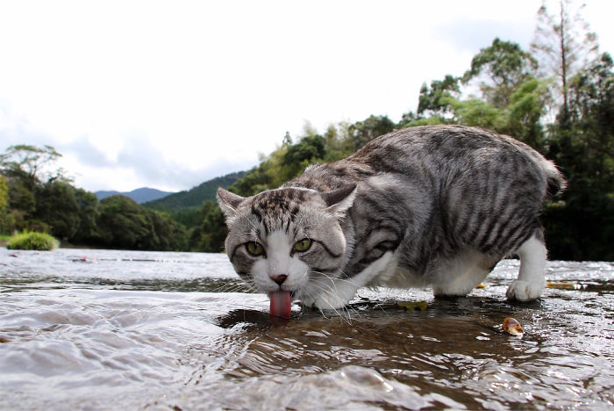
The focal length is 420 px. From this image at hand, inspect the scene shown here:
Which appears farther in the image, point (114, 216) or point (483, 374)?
point (114, 216)

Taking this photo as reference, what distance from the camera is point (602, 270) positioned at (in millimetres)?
7672

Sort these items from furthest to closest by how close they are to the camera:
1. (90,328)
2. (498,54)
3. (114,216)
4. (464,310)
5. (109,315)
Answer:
(114,216), (498,54), (464,310), (109,315), (90,328)

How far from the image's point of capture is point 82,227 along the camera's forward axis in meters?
53.9

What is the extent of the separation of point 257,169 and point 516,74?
2974 cm

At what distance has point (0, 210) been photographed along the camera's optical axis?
1468 inches

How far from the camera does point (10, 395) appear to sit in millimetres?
1120

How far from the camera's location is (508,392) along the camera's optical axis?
1.25 m

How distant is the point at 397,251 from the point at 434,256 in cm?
44

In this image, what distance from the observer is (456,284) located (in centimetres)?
388

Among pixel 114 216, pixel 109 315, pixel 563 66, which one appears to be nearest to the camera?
pixel 109 315

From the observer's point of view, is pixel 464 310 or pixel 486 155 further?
pixel 486 155

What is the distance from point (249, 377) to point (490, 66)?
37763 mm

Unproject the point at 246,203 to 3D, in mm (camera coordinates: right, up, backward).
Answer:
(-460, 17, -3188)

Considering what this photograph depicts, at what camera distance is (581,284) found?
485 centimetres

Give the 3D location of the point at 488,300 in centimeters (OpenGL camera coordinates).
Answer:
(154, -81, -354)

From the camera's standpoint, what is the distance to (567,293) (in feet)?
12.7

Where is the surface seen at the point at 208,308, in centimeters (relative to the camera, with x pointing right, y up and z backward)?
(-66, -69, -278)

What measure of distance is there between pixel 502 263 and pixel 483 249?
26.9 feet

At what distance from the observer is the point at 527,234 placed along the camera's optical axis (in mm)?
3543

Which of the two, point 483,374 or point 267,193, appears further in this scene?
point 267,193

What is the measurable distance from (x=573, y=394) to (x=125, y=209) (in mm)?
70877

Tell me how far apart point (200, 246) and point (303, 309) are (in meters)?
51.2
